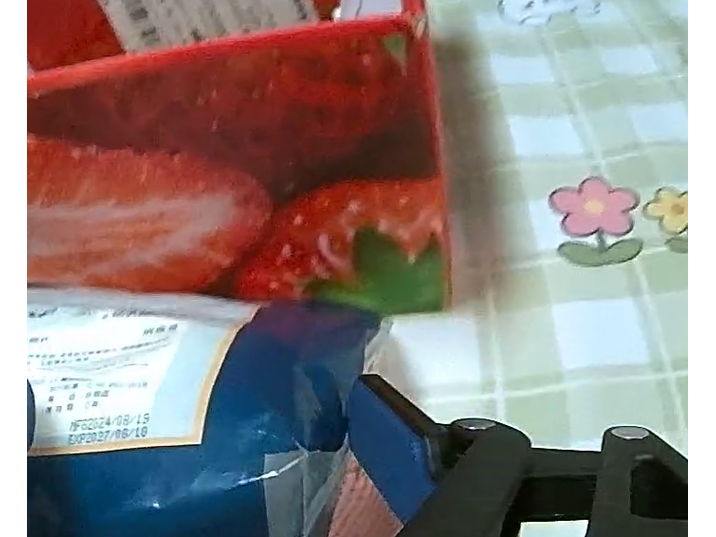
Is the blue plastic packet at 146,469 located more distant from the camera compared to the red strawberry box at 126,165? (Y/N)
N
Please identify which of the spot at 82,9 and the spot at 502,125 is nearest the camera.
the spot at 502,125
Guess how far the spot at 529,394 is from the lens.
25.2 cm
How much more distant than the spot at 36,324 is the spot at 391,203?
8.4 cm
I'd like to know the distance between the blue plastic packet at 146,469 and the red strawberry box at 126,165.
13.6 cm
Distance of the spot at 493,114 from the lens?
37.2 cm
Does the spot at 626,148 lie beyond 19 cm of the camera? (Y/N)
Y
